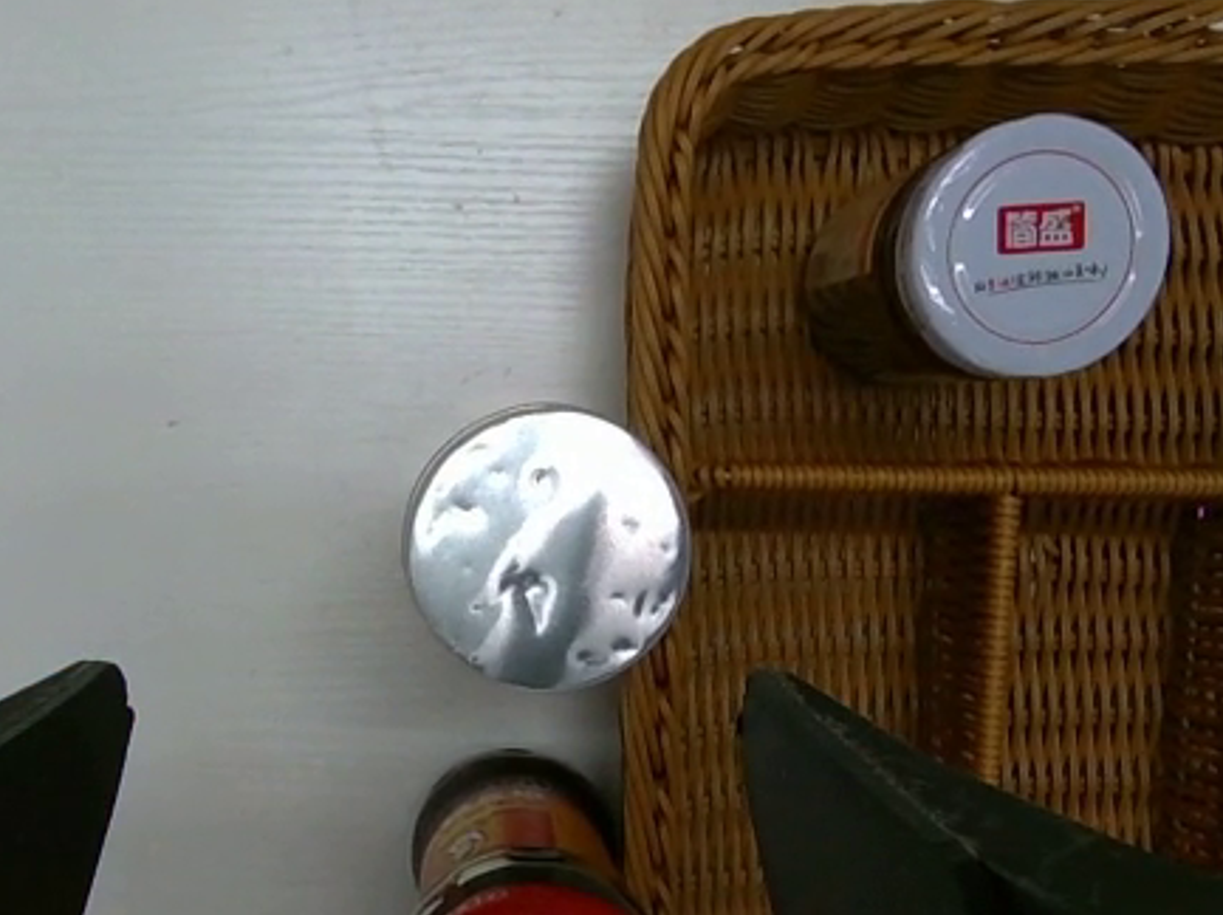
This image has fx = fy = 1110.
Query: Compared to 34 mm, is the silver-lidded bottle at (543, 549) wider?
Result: Yep
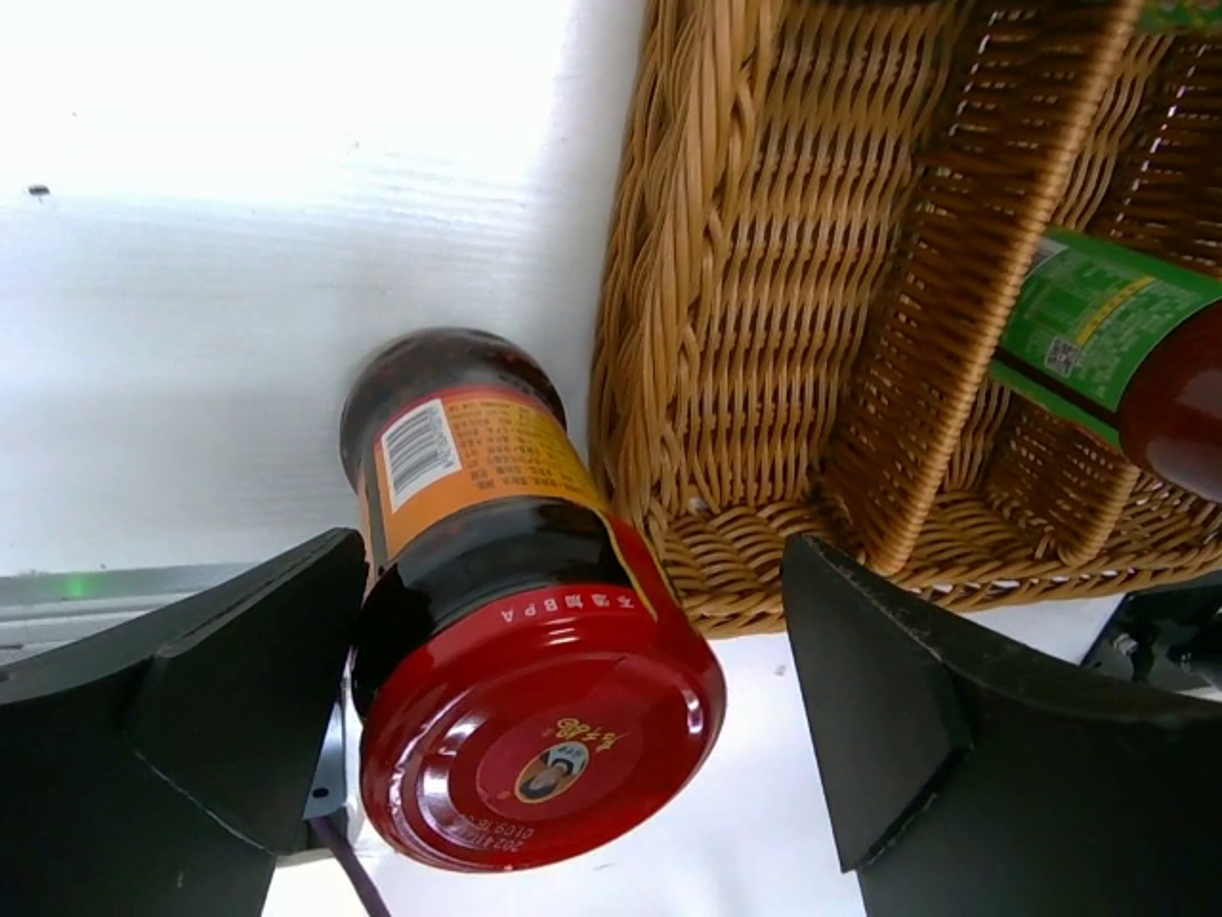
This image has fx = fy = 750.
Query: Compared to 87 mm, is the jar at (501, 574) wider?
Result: Nope
